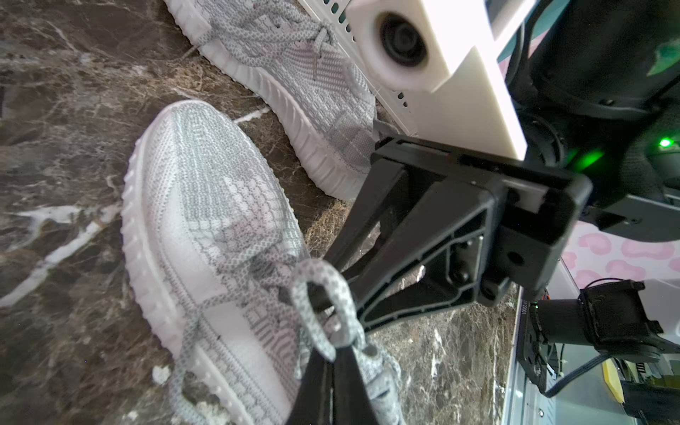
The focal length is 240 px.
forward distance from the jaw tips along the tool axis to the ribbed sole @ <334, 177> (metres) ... 0.126
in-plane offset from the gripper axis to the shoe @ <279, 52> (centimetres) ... left 3.5, then up 10.6
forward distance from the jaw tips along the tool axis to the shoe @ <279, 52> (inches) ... 5.1
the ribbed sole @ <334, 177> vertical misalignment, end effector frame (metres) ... up 0.022
